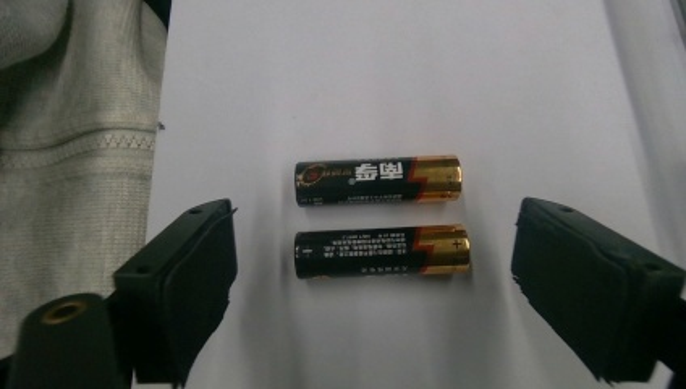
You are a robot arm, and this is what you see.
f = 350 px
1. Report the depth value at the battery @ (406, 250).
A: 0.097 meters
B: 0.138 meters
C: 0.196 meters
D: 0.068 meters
A
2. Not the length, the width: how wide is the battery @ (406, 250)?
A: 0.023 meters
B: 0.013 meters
B
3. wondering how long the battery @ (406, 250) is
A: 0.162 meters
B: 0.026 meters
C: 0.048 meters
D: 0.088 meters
C
